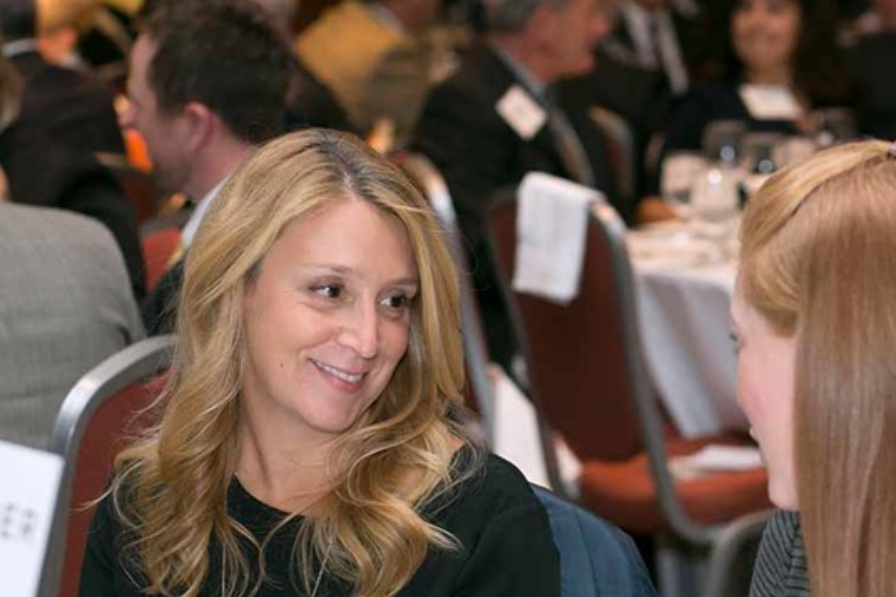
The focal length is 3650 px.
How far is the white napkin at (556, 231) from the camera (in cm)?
596.0
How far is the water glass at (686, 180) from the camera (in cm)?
788.5
